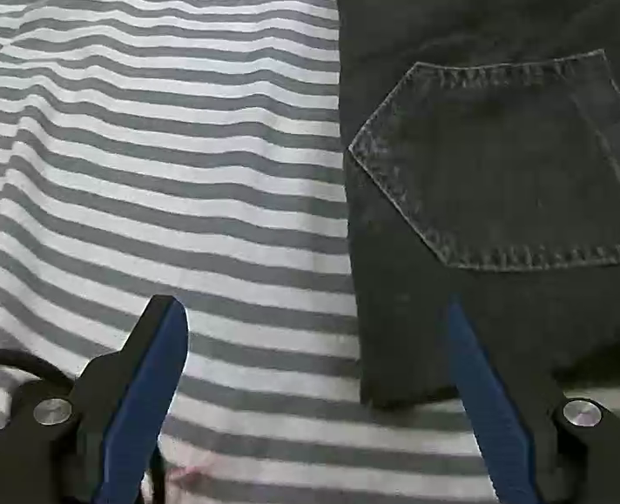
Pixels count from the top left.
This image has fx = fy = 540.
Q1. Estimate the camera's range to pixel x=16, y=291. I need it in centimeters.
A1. 22.8 centimeters

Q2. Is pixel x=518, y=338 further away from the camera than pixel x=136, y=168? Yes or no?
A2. No

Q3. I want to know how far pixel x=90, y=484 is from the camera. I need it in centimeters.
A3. 7.0 centimeters

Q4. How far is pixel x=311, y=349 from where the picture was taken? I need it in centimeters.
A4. 20.9 centimeters

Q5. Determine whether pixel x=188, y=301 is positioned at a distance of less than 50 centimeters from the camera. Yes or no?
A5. Yes

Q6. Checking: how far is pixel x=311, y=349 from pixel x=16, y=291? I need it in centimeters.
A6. 14.1 centimeters

